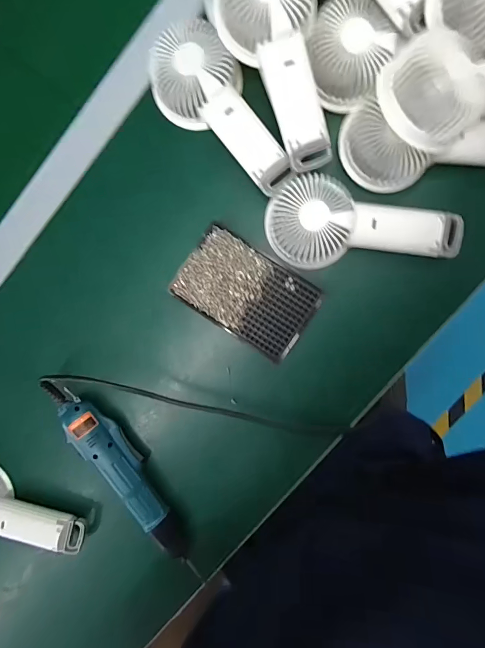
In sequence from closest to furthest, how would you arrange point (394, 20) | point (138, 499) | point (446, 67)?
1. point (446, 67)
2. point (394, 20)
3. point (138, 499)

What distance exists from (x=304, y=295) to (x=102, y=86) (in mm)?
309

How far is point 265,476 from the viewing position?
41.8 centimetres

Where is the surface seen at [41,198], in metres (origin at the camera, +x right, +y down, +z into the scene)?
(-0.225, -0.140, 0.397)

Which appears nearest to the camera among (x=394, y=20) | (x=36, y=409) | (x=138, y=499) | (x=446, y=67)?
(x=446, y=67)

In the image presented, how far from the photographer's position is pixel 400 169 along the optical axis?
328 millimetres

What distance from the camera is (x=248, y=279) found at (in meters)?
0.364

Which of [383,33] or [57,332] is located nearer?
[383,33]

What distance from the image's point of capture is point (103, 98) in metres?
0.384

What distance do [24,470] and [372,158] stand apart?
0.500m

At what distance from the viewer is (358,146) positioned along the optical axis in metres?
0.334

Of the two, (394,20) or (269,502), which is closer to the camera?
(394,20)

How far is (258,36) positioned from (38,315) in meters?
0.355

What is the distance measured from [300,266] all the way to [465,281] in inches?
7.07

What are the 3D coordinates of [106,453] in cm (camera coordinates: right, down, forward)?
(-14.2, 13.5, 37.0)

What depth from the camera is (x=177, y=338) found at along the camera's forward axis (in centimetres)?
45.0

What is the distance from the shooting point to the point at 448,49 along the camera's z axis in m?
0.270

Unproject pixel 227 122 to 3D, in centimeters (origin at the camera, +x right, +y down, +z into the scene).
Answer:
(-1.5, -19.3, 34.0)

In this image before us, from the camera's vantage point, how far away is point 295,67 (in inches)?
12.04

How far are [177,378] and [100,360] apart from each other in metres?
0.094

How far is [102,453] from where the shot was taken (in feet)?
1.211

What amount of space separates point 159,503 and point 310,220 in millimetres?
328

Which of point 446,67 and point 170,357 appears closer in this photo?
point 446,67
